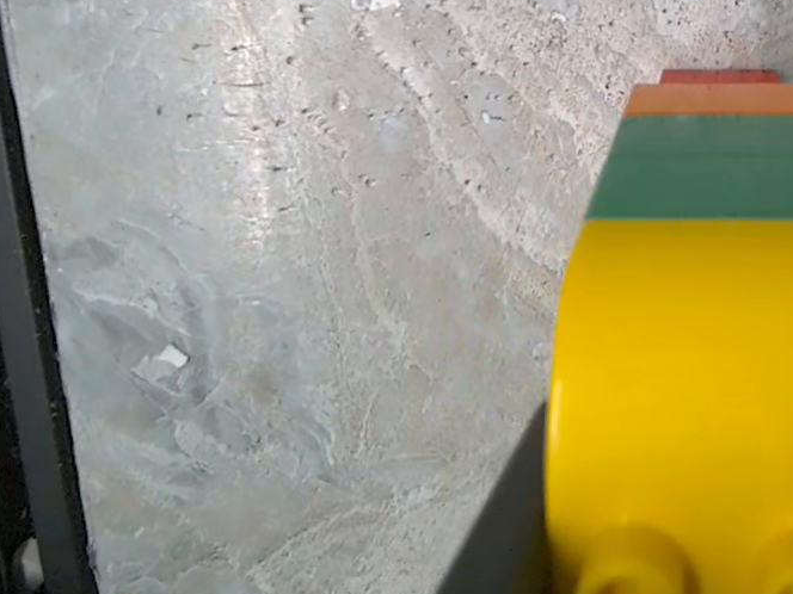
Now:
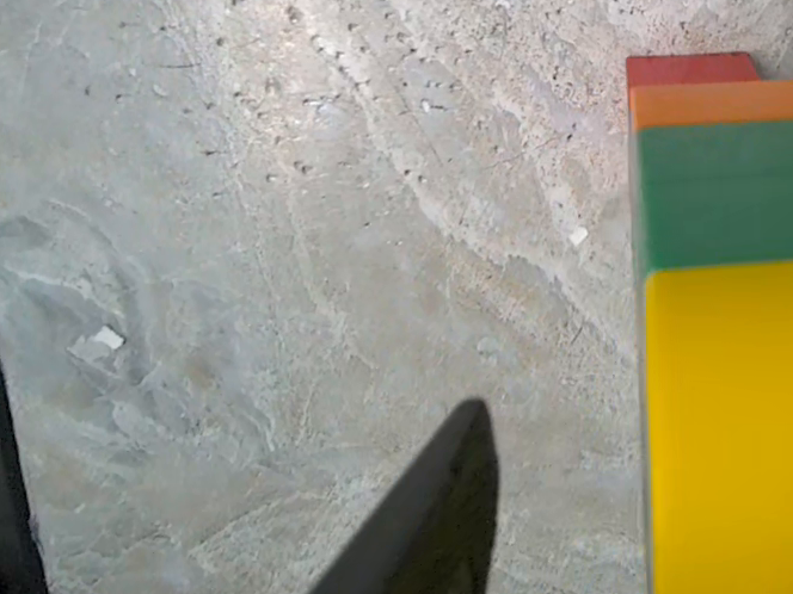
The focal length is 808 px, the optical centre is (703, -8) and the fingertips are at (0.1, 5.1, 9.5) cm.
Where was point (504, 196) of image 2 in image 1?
[559, 202]
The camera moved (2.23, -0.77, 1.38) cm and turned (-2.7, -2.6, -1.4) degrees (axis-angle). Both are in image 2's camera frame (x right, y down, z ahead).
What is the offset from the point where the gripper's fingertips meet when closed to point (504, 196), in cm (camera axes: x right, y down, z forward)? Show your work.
In image 1: (559, 202)
Lens distortion: small
Without the rotation = (559, 202) rotated by (2.7, 2.6, 1.4) degrees = (593, 157)
Parallax in x = 593 − 504 = 89 px
Pixels from centre = 593 − 703 = -110 px
Depth = (focal length × move right − pixels from centre × move ahead) ÷ parallax = (808 × 2.23 − (-110) × 1.38) ÷ 89 = (1801.84 − (-151.8)) ÷ 89 = 1953.64 ÷ 89 = 22.0 cm
Right of the camera ≈ -5.4 cm
Down from the camera ≈ 5.2 cm
Offset = (right, down, depth) − fingertips = (-5.4, 5.2, 22.0) − (0.1, 5.1, 9.5) = (-5.5, 0.1, 12.5) cm
Between the fingers? no
